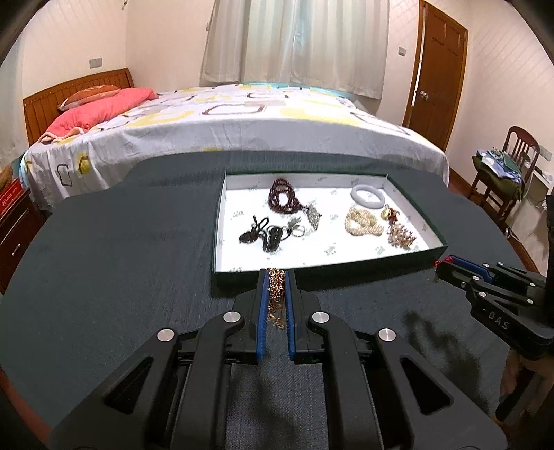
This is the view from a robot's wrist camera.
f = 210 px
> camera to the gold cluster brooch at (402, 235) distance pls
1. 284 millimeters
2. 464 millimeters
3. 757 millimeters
1
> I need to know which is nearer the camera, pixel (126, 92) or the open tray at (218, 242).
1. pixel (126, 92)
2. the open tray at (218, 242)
2
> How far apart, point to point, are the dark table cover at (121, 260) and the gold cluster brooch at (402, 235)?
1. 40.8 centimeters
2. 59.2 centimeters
1
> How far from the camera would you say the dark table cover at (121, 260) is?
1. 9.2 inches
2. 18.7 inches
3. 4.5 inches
1
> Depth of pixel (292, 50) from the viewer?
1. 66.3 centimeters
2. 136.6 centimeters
2
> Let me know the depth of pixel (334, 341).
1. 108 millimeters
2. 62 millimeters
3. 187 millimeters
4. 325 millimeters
2
